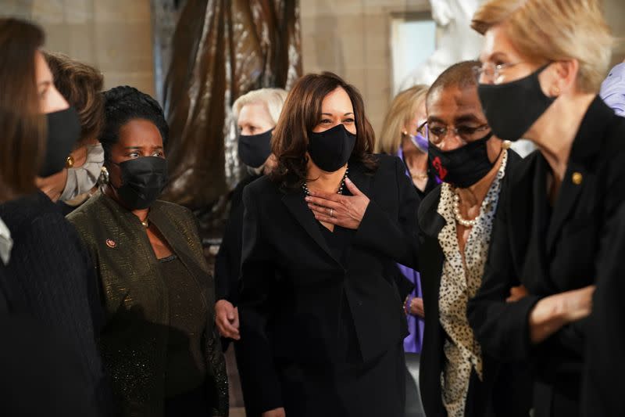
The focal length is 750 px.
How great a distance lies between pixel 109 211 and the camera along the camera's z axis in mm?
2713

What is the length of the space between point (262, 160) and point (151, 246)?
3.88 feet

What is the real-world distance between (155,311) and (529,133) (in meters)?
1.49

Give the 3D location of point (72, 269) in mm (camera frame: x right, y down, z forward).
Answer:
(-656, 166, 2033)

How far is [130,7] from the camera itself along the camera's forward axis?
640 cm

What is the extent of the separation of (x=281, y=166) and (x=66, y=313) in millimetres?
1041

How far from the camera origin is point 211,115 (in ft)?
18.7

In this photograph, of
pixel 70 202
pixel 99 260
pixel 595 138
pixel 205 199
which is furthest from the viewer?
pixel 205 199

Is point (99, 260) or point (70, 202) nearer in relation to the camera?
point (99, 260)

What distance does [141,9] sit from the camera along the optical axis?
6.39 m

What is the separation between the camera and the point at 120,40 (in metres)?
6.38

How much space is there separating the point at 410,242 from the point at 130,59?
4.43 m

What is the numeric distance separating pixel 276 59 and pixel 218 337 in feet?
10.7

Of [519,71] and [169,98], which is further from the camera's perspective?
[169,98]

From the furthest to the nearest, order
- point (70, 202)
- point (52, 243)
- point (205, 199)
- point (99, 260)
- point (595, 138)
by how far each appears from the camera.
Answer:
point (205, 199), point (70, 202), point (99, 260), point (52, 243), point (595, 138)

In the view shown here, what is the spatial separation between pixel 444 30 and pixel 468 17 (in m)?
0.23

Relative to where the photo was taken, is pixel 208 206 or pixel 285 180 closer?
pixel 285 180

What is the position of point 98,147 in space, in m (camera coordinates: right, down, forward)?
(-0.76, -0.22, 2.66)

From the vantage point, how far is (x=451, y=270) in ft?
6.84

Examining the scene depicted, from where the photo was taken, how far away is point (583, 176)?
156 centimetres

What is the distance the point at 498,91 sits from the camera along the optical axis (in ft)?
5.48

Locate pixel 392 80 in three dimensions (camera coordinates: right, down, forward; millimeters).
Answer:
(628, -999, 5848)

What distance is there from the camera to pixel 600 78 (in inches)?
63.9
